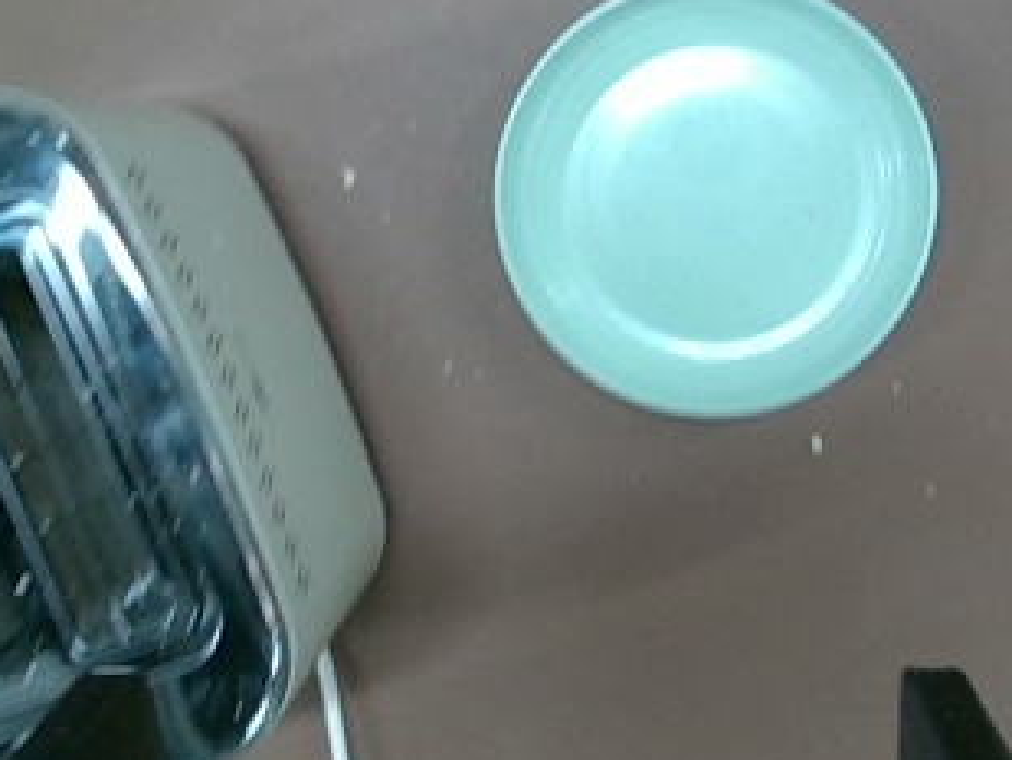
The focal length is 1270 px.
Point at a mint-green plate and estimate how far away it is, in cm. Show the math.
Location: (718, 188)
Edges: (496, 194), (935, 194)
Size in pixels = 935 − 496 = 439 px
True size ≈ 19.8 cm
Distance = focal length × true size ÷ size in pixels = 1270 × 19.8 ÷ 439 = 57.3 cm
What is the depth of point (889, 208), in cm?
57.9
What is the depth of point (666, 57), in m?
0.58
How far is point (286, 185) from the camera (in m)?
0.60
